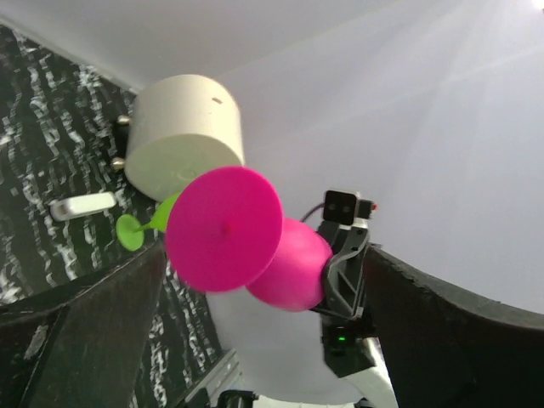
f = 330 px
From the image, the width of the small white bar near (74, 207) is estimated at 32 mm.
Of the two, the cream cylinder near (185, 129) and the small white bar near (74, 207), the one nearest the camera is the small white bar.
Taking its longest dimension, the small white bar near (74, 207) measures about 108 mm.
